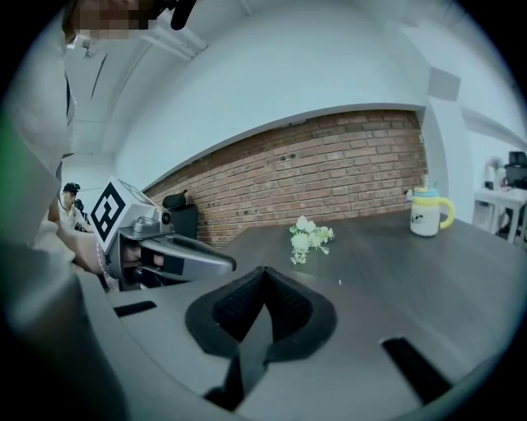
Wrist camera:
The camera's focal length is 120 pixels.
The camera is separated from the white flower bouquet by 0.435 m.
